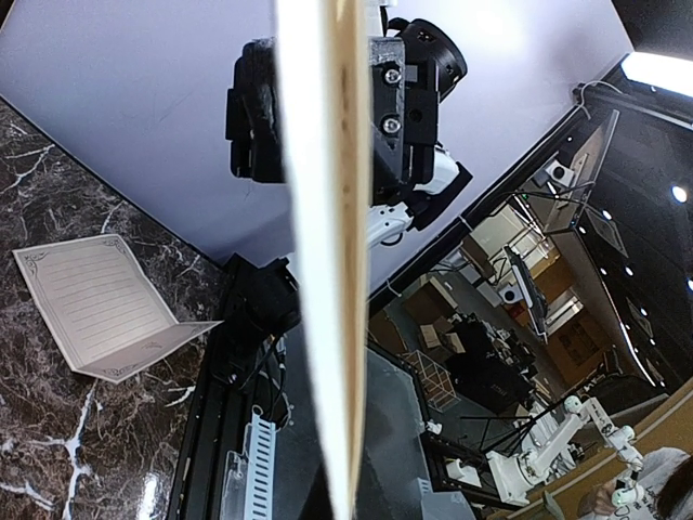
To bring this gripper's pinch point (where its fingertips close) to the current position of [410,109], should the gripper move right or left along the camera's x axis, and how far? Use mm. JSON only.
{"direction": "right", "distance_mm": 32}

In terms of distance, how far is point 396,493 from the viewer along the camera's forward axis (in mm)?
543

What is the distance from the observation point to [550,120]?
609 mm

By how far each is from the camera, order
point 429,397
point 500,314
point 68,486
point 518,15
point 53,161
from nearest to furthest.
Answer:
1. point 68,486
2. point 53,161
3. point 518,15
4. point 429,397
5. point 500,314

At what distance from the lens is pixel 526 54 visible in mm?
543

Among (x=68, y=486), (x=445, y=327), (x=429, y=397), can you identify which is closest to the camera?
(x=68, y=486)

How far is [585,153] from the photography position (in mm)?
577

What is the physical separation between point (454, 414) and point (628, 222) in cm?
331.1

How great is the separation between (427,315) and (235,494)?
12.098 ft

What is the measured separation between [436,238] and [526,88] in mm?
346

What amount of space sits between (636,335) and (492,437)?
9.857 feet

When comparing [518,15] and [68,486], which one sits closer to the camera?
[68,486]

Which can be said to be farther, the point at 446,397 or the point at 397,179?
the point at 446,397

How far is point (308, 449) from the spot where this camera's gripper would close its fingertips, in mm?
458

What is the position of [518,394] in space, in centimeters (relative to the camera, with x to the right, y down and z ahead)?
(187.2, 138.0, 337.1)

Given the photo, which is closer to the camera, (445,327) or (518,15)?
(518,15)

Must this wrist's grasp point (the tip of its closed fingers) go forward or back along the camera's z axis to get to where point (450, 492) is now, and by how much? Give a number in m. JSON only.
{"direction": "back", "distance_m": 0.027}

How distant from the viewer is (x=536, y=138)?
0.627 meters

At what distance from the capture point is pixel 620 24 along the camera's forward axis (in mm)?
494

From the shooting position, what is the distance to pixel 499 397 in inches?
131.47

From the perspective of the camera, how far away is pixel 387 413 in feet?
2.323

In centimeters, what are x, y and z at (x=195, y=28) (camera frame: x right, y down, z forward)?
(-23.3, -38.2, 49.9)

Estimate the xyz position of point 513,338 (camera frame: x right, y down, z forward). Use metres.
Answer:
(1.928, 0.842, 3.696)

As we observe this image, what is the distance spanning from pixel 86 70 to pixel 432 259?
76.2 centimetres

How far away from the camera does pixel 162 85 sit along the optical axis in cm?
54.0

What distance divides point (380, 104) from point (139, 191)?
2.055 feet

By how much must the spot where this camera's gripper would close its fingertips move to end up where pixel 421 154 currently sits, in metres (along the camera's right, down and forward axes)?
(0.036, -0.103, 0.071)
